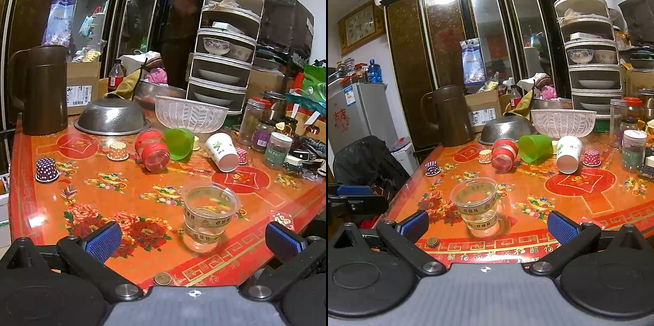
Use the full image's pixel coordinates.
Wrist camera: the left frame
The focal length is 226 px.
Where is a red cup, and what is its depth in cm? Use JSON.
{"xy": [153, 151], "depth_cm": 43.4}
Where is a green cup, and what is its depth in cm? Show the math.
Position in the image: (178, 143)
Edges: (176, 128), (185, 157)
Apparent size = sqrt((185 - 176)^2 + (157 - 128)^2) = 30 px
True size: about 7.2 cm
Distance = focal length * true size / apparent size = 226 * 7.2 / 30 = 54.2 cm
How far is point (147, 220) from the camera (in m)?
0.334
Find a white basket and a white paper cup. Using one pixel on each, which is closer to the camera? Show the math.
White basket: pixel (191, 113), depth: about 63.1 cm
White paper cup: pixel (222, 153), depth: about 49.3 cm
Depths: 49.3 < 63.1
Closer: white paper cup
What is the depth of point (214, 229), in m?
0.268
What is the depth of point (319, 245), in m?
0.087
